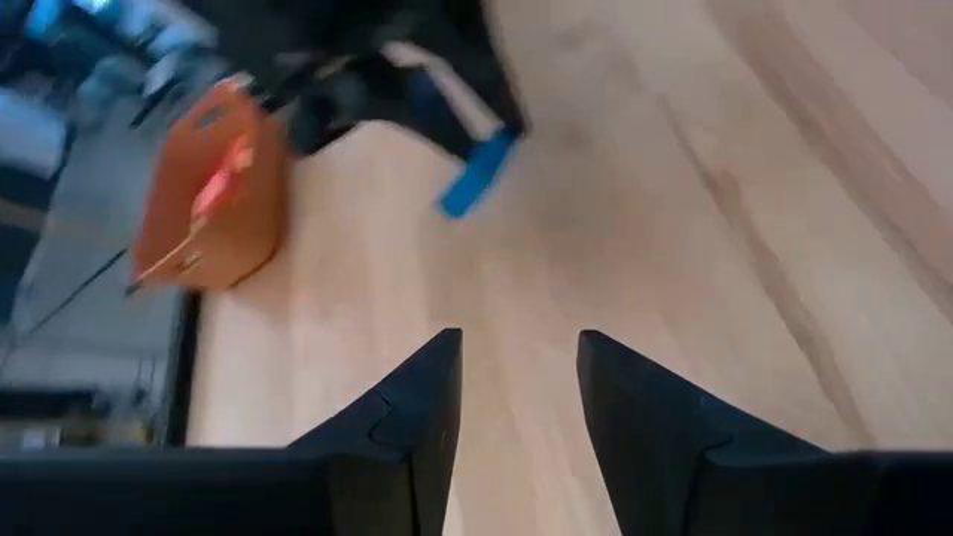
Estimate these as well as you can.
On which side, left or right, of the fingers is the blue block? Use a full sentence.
To reach the blue block, the hand has to go left.

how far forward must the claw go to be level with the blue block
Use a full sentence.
In the pointing direction, the distance still to close between the jaws and the blue block is 0.131 metres.

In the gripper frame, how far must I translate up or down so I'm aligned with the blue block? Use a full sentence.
Aligning the fingers with the blue block, as seen in the wrist camera, takes a vertical move of 0.023 metres up.

